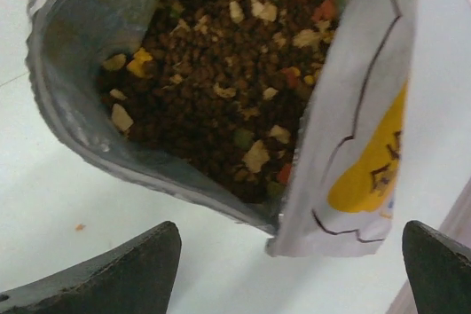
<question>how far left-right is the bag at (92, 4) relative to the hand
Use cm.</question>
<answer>left 8.1</answer>
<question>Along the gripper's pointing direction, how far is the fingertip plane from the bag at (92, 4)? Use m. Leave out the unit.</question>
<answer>0.075</answer>
